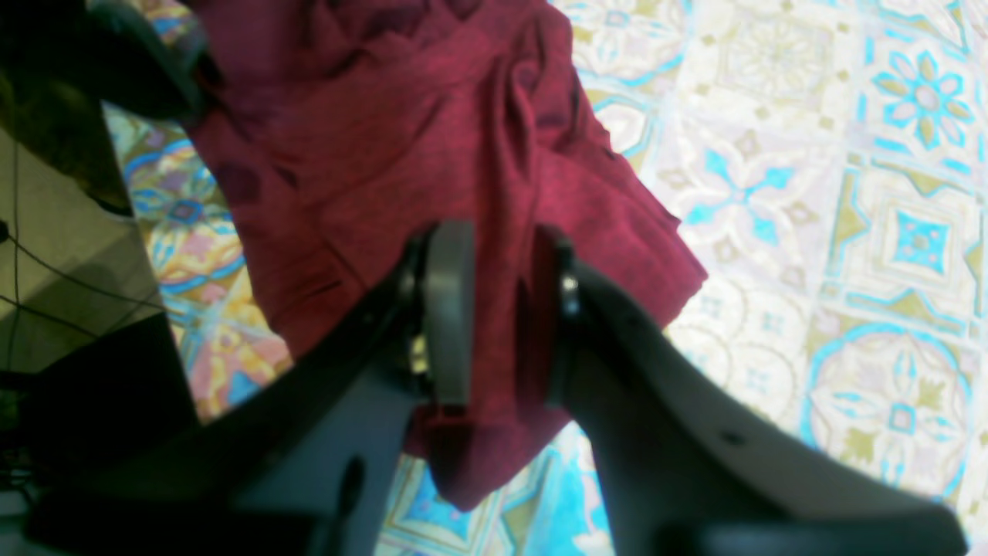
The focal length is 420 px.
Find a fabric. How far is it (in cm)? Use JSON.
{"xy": [399, 120], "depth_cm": 21.2}
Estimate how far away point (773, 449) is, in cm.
5.2
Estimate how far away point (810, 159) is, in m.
0.219
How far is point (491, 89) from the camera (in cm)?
21.2
